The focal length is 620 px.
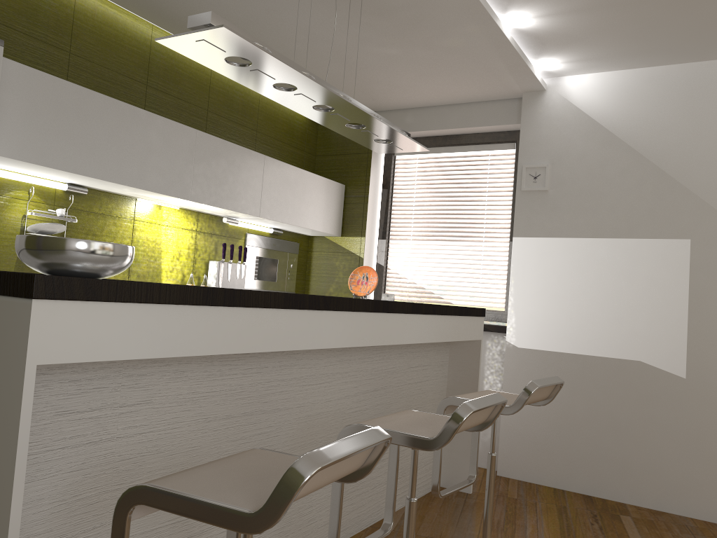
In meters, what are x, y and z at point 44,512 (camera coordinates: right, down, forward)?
(-0.81, 0.62, 1.59)

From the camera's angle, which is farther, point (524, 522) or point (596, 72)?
point (596, 72)

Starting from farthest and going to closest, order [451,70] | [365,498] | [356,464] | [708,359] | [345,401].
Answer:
[451,70] > [708,359] > [365,498] > [345,401] > [356,464]

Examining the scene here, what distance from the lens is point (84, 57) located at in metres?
3.42

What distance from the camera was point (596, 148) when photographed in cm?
410

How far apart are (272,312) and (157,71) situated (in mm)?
2475

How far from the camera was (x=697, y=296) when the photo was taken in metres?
3.74

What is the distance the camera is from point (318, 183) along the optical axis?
15.9 feet

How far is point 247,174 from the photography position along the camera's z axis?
13.5 feet

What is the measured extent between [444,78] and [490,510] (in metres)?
2.78

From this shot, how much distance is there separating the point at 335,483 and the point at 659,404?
2.63m

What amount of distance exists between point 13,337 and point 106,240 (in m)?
2.37

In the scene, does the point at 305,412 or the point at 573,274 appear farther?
the point at 573,274

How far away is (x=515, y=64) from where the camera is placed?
3.89m

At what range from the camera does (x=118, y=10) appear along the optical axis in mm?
3594

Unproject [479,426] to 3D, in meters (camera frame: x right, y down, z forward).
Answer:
(0.42, 0.55, 2.16)

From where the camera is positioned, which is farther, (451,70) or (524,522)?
(451,70)

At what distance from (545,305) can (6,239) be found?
3.23 meters

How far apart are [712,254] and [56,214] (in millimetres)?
3756

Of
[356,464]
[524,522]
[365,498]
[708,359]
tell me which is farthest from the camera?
[708,359]

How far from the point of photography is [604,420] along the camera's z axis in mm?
3938

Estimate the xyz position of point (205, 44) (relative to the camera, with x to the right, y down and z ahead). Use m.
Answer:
(-0.54, -0.79, 2.19)

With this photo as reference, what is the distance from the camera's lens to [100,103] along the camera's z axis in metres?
3.14
